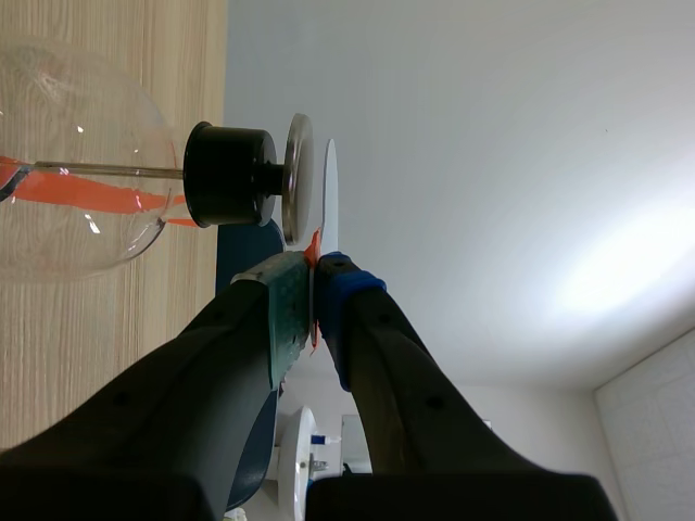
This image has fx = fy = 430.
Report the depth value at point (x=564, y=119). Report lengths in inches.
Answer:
Around 41.0 inches
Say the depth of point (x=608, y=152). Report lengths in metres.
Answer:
Around 1.111 metres
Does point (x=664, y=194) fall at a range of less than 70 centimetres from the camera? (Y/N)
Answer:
N
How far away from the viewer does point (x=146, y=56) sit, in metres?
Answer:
Around 0.338 metres
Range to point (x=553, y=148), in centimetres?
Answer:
Around 110.9 centimetres
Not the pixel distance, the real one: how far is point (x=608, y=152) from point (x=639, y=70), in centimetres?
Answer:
Around 23.0 centimetres
